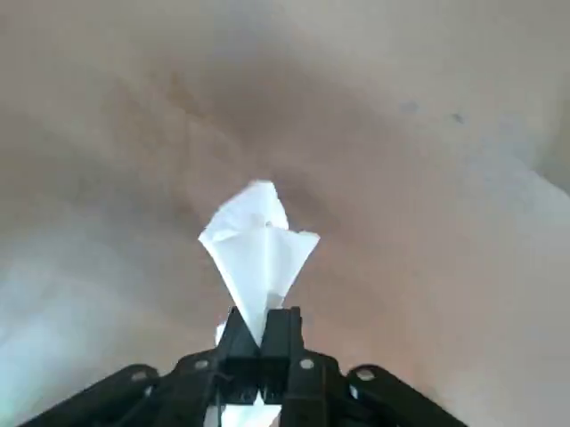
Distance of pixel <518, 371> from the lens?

35.8 cm

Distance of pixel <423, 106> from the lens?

22.9 cm

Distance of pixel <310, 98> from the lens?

22.7 cm

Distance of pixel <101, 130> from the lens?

23.8 cm

